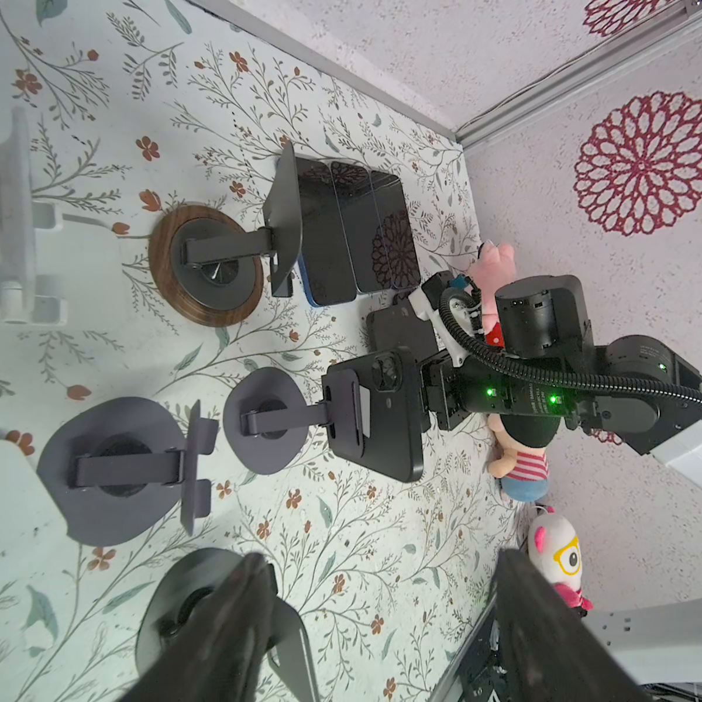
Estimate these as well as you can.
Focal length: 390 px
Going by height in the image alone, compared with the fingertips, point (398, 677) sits lower.
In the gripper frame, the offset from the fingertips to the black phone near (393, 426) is 5 mm to the right, 50 mm down and 120 mm forward.
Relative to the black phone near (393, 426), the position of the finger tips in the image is lower.
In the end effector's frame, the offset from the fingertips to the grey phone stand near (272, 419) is 90 mm to the left, 104 mm down and 201 mm forward.
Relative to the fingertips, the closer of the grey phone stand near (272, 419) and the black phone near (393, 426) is the black phone.
